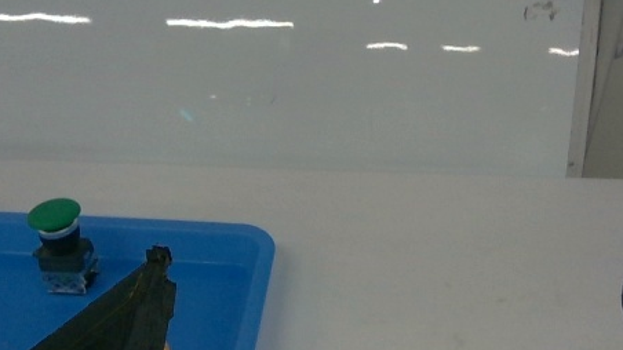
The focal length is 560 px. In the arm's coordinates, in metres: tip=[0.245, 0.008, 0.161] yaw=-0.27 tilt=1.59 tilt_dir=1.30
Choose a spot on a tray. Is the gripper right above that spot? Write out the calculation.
Tray: at (250, 281)
Going straight down, the gripper lands: below the picture
Error right in the picture ≈ -0.085 m
Error up in the picture ≈ 0.258 m
Picture right, in the arm's axes = (cos(yaw), sin(yaw)) = (cos(-0.27), sin(-0.27)) = (0.964, -0.267)
Picture up, in the arm's axes = (-sin(yaw), cos(yaw)) = (0.267, 0.964)
Move = error right × picture right + error up × picture up = -0.085 × (0.964, -0.267) + 0.258 × (0.267, 0.964) = (-0.013, 0.271) m
Goal = tip + move = (0.245, 0.008) + (-0.013, 0.271) = (0.232, 0.279) m
Length of the move = √((-0.013)² + 0.271²) = 0.271 m
Lined up (within 0.02 m)? 0.271 ≥ 0.02, so no
